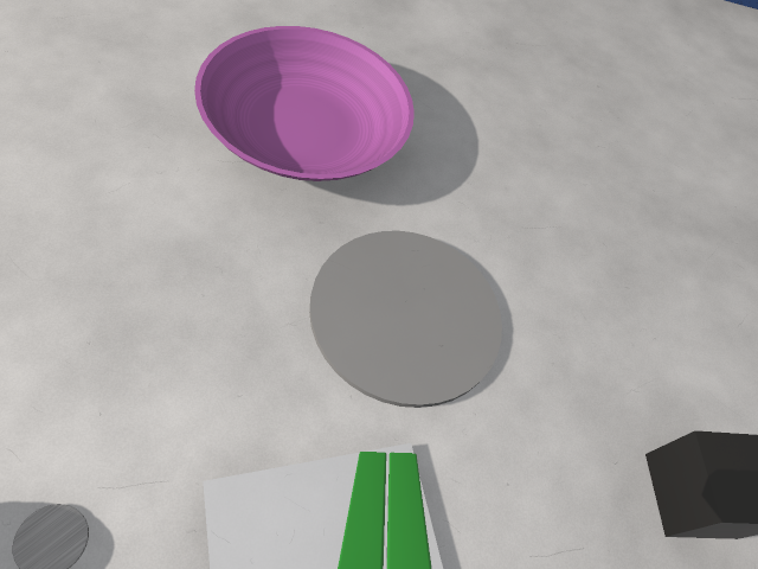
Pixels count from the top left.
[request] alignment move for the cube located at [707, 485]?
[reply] Correction is 0.130 meters to the right and 0.070 meters down.
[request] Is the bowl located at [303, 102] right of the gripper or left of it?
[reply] The answer is left.
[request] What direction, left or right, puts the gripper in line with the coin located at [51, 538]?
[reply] Left, as far as I can tell.
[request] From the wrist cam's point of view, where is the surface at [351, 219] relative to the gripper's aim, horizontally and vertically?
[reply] 0.023 meters to the left and 0.011 meters up, roughly.
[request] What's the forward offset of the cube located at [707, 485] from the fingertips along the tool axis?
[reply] It's 0.084 meters.
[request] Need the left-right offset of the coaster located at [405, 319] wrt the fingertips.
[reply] Roughly 0.007 meters to the right.
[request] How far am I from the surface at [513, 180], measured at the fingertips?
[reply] Approximately 0.257 meters.
